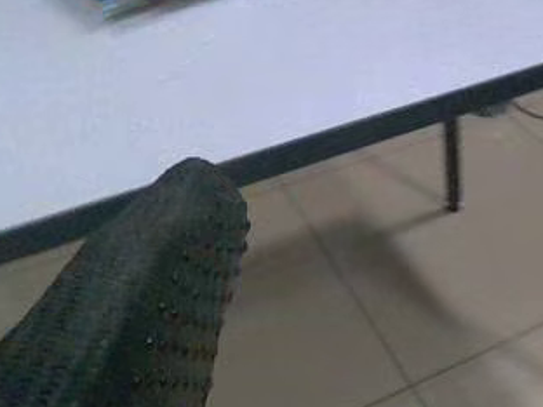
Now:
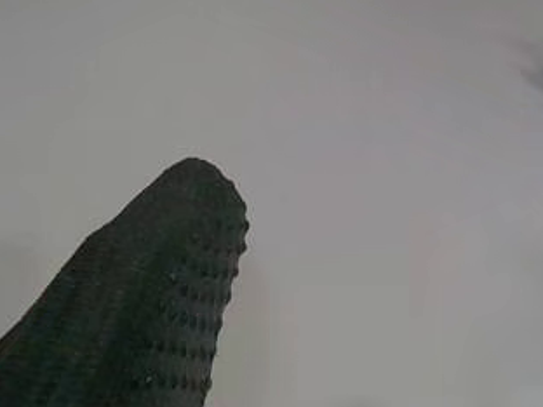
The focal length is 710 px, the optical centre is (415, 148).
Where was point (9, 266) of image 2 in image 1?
out of view
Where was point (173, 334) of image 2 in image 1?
on the gripper
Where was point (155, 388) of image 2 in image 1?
on the gripper
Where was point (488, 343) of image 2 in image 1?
out of view
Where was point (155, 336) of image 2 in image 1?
on the gripper
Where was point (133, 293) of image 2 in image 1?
on the gripper
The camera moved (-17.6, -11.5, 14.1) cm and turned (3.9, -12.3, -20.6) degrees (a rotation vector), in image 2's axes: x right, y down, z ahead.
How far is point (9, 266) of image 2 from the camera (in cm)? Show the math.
In image 1: out of view, so can't triangulate
Depth ≈ 21.4 cm
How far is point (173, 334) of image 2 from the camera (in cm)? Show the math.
In image 1: it moves with the camera, so can't triangulate
Depth ≈ 7.4 cm
